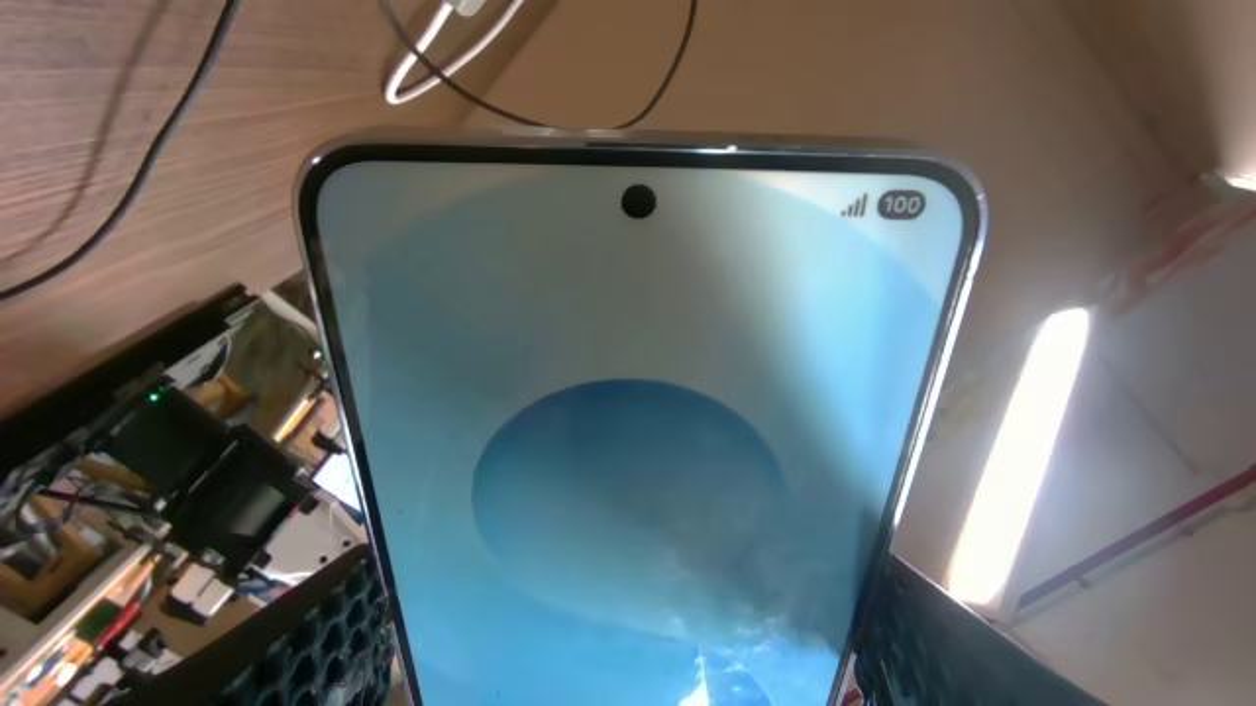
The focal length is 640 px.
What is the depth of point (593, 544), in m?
0.084
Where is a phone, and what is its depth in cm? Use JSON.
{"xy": [638, 316], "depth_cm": 7.0}
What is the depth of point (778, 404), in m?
0.075
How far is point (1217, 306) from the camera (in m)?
1.862
